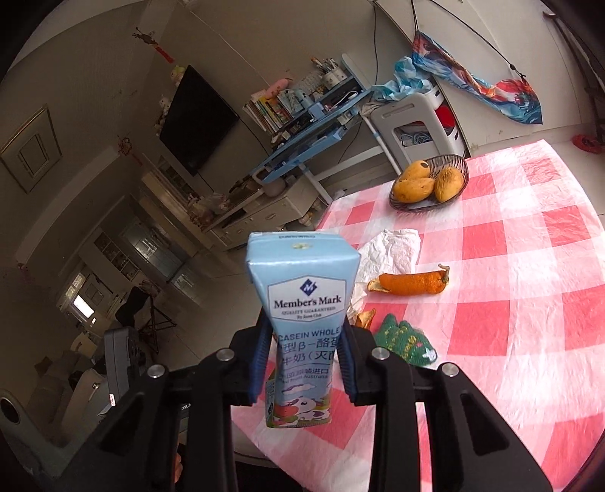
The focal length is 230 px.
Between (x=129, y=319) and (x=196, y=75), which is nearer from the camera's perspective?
(x=196, y=75)

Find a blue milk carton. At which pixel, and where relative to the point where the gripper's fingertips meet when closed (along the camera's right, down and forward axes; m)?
[303, 314], offset (-0.001, -0.013, -0.042)

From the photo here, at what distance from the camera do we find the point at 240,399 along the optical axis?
0.06 meters

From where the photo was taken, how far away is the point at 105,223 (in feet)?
11.36

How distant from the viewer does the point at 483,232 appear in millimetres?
204

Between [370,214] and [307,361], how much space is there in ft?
1.10

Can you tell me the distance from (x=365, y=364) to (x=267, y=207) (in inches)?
66.34

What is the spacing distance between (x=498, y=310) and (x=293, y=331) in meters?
0.18

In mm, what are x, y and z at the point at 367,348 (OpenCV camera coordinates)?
(25, 37, 83)

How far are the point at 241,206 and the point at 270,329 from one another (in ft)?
6.18

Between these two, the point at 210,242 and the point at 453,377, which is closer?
the point at 453,377

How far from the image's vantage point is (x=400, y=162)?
110.5cm

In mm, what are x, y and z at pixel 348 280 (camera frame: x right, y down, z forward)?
(17, 9, 83)

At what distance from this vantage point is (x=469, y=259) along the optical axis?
0.20m

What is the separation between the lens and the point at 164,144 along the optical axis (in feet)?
7.19

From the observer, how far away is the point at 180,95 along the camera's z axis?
1495 millimetres

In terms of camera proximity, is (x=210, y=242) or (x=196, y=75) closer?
(x=196, y=75)

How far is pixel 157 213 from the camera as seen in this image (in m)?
3.81
